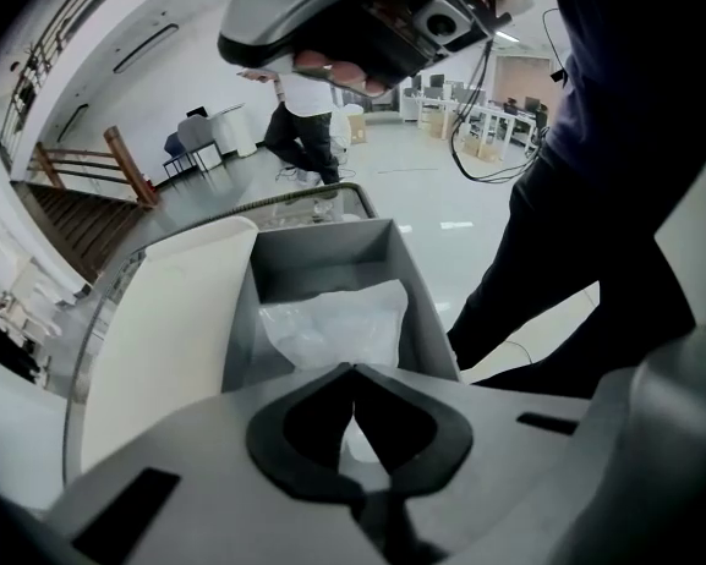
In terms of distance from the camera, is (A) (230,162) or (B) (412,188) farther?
(A) (230,162)

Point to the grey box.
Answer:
[412, 296]

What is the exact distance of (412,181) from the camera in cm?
165.8

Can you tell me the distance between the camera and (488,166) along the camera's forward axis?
1.92 meters

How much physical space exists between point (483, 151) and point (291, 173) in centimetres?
265.3

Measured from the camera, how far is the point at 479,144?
1.95 meters

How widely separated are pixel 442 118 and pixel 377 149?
53.37 inches

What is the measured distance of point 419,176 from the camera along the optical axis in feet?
5.59

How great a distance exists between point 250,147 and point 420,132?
274.9cm

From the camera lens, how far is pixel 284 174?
1.80 metres

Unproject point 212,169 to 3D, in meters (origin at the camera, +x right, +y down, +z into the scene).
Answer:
(-2.033, -1.615, 2.006)

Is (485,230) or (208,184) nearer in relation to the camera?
(485,230)

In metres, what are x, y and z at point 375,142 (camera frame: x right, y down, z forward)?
(0.315, -1.993, 2.222)

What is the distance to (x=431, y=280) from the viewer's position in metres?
1.11

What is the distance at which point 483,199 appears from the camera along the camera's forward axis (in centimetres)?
151.5

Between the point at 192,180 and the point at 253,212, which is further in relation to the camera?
the point at 192,180

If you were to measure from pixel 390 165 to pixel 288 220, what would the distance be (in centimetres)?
202.5

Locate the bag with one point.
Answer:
(328, 327)

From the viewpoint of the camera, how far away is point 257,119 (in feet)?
6.44
